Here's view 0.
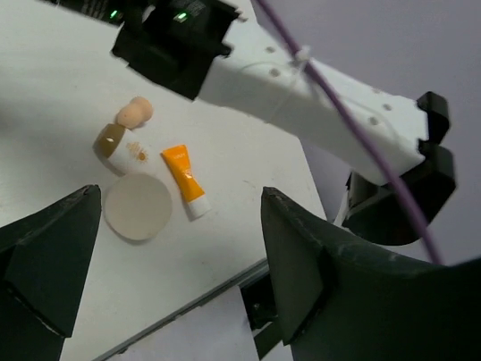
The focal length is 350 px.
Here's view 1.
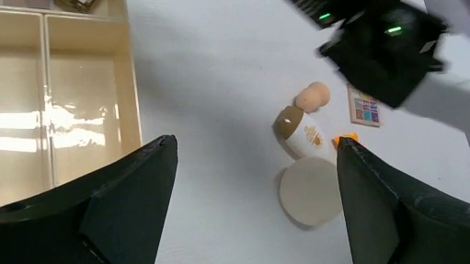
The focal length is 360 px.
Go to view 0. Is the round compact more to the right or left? left
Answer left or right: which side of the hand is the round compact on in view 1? right
